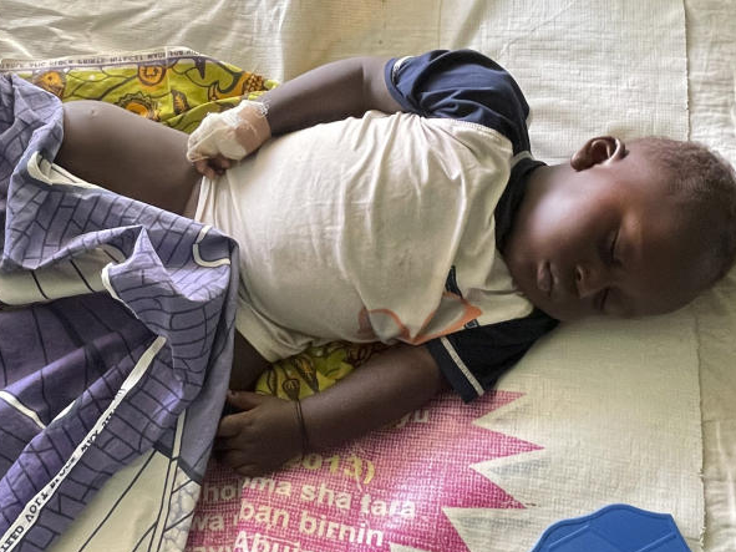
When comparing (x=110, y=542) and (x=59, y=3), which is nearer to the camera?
(x=110, y=542)

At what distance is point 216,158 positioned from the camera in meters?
1.00

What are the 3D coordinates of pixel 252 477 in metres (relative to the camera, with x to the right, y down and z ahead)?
(-0.12, 0.20, 0.90)

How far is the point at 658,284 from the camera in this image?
905 mm

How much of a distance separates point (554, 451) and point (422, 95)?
42cm

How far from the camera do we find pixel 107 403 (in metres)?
0.87

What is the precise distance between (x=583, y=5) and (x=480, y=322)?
481 mm

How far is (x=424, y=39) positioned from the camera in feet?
3.81

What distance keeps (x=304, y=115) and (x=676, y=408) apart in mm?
514

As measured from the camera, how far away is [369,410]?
0.90m

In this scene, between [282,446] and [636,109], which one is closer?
[282,446]

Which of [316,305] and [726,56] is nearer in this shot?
[316,305]

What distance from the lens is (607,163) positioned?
960 mm

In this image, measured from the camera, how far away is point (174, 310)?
0.85 meters

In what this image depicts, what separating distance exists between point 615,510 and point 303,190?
44 cm

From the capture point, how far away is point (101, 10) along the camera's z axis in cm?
114

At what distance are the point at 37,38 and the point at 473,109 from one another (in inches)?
22.9

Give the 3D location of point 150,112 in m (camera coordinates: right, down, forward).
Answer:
(-0.27, -0.20, 1.07)

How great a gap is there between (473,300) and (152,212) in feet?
1.17

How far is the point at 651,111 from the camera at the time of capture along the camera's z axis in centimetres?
109

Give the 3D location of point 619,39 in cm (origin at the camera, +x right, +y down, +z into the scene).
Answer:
(32, -30, 113)
